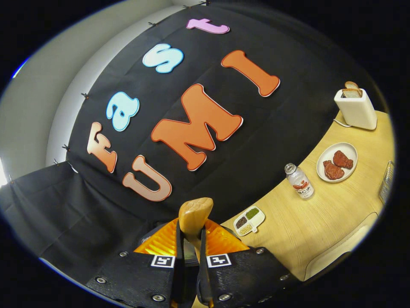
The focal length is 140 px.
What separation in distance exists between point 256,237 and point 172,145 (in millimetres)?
637

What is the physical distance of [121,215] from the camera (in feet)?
2.54

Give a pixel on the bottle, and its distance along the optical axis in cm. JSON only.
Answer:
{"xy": [299, 181], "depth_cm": 38.8}

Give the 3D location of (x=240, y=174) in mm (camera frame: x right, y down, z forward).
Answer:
(185, 114, 681)

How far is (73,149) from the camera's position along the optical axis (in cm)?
75.1

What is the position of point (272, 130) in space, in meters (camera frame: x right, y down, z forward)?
(0.334, -0.129, 0.607)

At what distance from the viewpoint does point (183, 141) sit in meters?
0.65

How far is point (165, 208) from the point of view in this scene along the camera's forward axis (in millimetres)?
843

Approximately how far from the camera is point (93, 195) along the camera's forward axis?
2.474 feet

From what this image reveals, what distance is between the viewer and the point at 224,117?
60.8 centimetres

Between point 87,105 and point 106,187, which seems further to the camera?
point 106,187

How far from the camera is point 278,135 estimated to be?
0.61 meters

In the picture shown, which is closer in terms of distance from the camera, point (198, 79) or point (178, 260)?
point (178, 260)

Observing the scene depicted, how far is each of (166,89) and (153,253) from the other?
0.70m

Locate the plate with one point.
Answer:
(347, 149)

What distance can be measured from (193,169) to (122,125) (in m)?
0.49

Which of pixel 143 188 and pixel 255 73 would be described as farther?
pixel 143 188

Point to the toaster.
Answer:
(356, 111)

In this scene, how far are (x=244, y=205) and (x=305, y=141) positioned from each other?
21.37 inches

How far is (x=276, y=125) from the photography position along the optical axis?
1.963 feet
